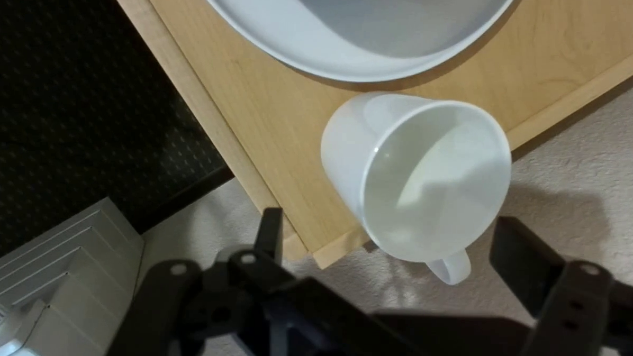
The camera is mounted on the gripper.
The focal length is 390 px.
Estimate the distance between the camera and the cup at x=347, y=142. 0.230 meters
How distant is the point at x=523, y=78 from the wall at x=591, y=200? 0.219 meters
Camera distance of the wall at x=591, y=200? 0.440 meters
Which of the point at x=226, y=105 or the point at x=179, y=127 is the shorter distance from the camera? The point at x=226, y=105
The cup at x=347, y=142 is how far from the point at x=226, y=105? 0.092 meters
